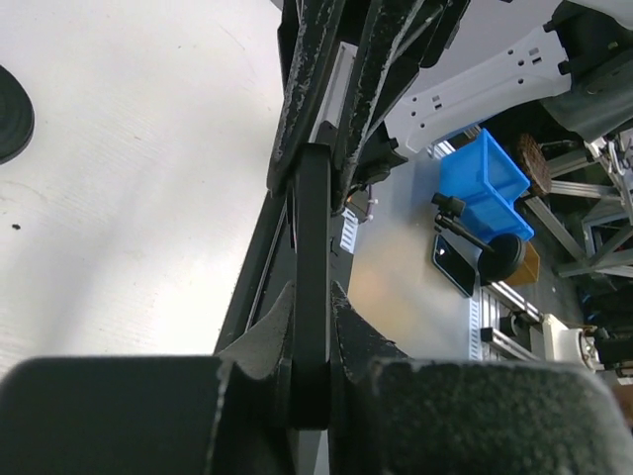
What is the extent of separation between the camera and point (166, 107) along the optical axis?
1.499 ft

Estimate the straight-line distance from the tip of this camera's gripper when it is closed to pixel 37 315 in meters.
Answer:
0.294

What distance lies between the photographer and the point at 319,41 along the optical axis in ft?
0.322

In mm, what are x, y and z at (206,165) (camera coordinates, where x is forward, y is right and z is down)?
(472, -137, -95)

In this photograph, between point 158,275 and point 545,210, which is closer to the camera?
point 158,275

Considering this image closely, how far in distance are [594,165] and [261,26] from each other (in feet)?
8.748

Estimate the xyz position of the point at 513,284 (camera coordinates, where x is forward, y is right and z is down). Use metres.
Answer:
(2.559, 1.295, 0.270)

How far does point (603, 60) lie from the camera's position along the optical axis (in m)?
0.365

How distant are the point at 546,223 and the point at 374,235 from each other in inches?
119.19

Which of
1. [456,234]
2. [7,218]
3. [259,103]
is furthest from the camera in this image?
[456,234]

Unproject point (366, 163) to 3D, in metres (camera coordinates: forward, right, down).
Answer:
(0.503, 0.062, -0.103)

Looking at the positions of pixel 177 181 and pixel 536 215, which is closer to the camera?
pixel 177 181

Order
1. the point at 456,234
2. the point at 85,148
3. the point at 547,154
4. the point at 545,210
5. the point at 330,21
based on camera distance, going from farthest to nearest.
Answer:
the point at 545,210 → the point at 547,154 → the point at 456,234 → the point at 85,148 → the point at 330,21

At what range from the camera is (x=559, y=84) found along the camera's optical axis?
0.388m

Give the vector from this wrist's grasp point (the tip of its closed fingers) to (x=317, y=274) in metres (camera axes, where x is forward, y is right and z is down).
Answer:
(-0.057, 0.002, -0.010)

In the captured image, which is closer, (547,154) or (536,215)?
(547,154)

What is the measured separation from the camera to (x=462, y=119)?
445 mm

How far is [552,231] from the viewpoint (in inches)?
124.91

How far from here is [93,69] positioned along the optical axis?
41.0 cm

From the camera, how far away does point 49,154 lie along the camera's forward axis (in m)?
0.360

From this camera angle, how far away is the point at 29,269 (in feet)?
1.071

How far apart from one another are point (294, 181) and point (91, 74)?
1.357ft

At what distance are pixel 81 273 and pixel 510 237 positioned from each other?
0.752m

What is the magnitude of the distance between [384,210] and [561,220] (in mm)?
3193

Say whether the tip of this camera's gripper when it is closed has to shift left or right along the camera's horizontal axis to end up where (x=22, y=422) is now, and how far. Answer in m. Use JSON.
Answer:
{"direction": "left", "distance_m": 0.022}

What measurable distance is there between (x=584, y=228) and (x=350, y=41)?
3952 millimetres

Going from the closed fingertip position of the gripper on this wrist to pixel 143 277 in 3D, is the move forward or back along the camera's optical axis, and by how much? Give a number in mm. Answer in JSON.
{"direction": "forward", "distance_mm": 238}
